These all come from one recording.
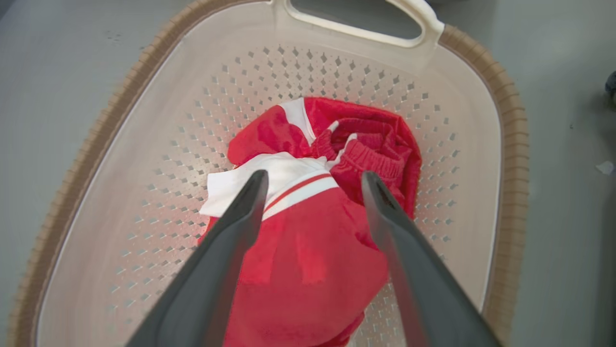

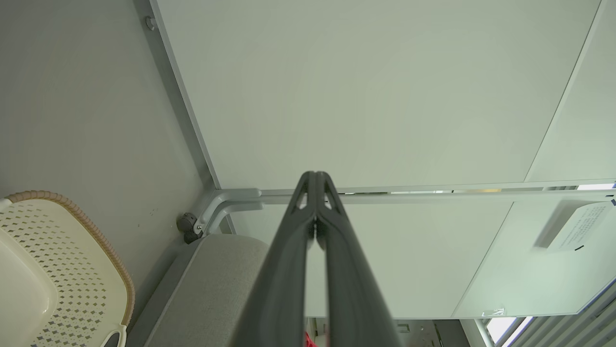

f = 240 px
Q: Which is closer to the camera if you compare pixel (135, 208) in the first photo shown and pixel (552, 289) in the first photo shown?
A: pixel (135, 208) in the first photo shown
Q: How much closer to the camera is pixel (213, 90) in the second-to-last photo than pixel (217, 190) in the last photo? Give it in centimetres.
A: 73.3 centimeters
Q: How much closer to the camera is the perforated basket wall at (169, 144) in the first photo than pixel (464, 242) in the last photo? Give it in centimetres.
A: 83.8 centimeters
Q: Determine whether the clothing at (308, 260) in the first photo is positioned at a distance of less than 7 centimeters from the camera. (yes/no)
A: no
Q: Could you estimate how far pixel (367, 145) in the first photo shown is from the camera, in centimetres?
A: about 21.1 centimeters
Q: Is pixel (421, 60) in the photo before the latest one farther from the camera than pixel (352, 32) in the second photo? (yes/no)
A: no
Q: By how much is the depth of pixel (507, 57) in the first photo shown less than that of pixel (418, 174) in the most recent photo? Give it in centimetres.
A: 52.4 centimeters
